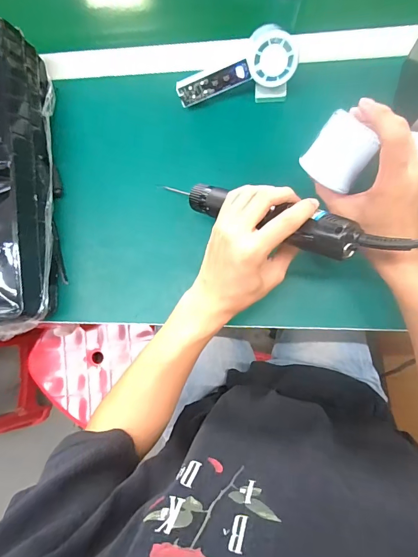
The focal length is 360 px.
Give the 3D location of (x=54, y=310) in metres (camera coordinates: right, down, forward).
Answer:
(-0.202, 0.042, 0.472)

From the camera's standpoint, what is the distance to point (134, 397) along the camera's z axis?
1.255 ft

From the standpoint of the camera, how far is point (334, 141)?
338 mm

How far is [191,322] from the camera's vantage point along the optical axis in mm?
373

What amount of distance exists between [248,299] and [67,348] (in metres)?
0.569

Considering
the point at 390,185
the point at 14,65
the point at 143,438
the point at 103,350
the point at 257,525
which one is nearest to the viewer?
the point at 257,525

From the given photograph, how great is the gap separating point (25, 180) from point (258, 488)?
16.38 inches

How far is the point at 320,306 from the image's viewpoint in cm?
45.9

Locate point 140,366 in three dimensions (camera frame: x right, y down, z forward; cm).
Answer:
(-7.4, 9.5, 38.8)

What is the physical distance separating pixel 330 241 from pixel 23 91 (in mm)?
421

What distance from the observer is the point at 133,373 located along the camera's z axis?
390mm

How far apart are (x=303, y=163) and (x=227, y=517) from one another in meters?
0.306

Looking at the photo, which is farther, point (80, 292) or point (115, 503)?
point (80, 292)

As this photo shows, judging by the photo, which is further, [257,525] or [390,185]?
[390,185]

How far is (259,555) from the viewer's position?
0.213 metres

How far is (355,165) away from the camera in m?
0.338

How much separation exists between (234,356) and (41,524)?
384 mm

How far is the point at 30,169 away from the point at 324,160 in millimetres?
350

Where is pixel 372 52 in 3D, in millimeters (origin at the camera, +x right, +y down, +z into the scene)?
(198, -274, 437)

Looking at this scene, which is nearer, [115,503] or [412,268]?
[115,503]

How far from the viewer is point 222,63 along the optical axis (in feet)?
1.470

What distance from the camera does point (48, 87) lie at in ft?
1.677

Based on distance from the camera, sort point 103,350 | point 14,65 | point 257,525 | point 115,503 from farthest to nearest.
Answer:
point 103,350 > point 14,65 > point 115,503 > point 257,525
